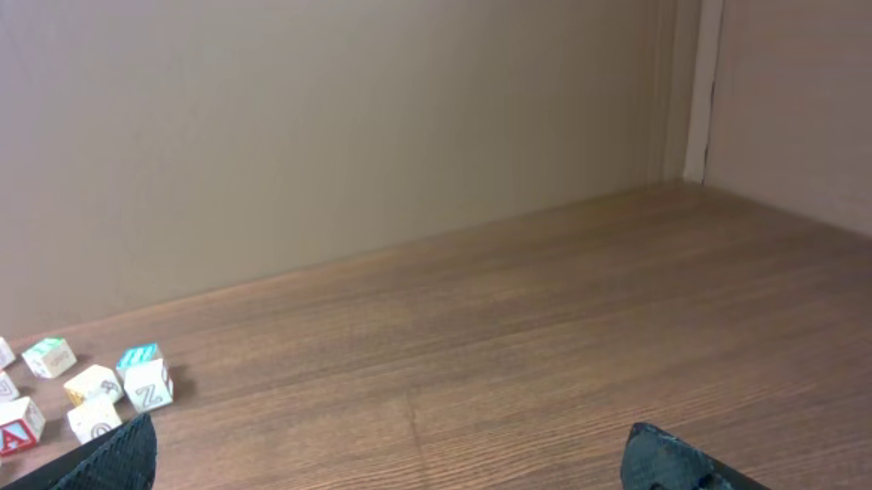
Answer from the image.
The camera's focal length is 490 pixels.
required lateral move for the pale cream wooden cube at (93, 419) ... left
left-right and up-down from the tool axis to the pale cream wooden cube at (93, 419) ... 0.235 m left, 0.195 m down
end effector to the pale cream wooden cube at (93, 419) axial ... 0.221 m
